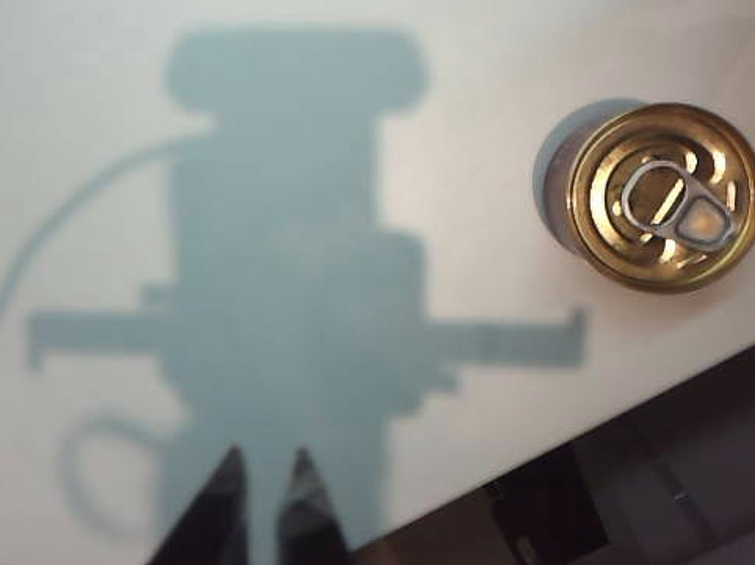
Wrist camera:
left or right the can at column 653, row 193: right
tool tip to the can at column 653, row 193 along axis: 11.7 cm
